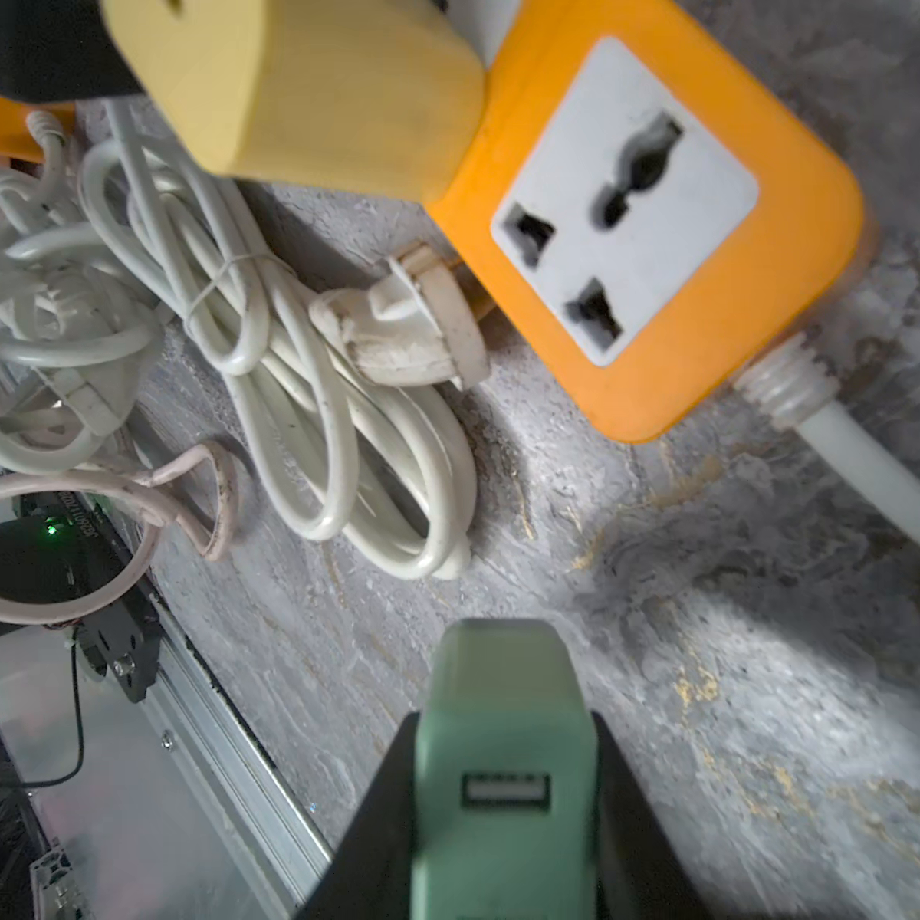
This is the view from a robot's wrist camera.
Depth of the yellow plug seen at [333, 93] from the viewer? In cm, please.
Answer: 7.0 centimeters
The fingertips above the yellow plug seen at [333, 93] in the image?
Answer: No
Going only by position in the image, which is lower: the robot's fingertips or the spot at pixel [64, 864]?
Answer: The spot at pixel [64, 864]
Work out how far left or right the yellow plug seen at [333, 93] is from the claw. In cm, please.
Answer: Left 2.5 centimeters
